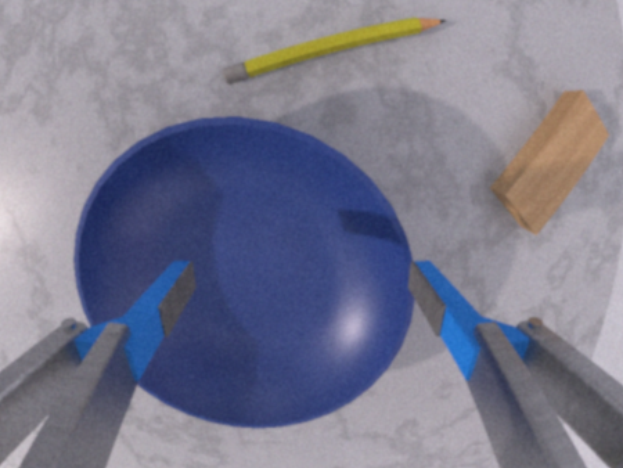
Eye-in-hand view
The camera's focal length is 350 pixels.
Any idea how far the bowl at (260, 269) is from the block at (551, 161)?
about 16.0 cm
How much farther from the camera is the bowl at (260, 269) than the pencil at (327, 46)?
about 3.7 cm
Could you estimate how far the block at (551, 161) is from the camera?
about 14.4 cm
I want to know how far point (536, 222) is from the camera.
about 15.4 cm
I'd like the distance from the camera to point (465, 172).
about 16.2 cm
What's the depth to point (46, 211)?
about 16.3 cm
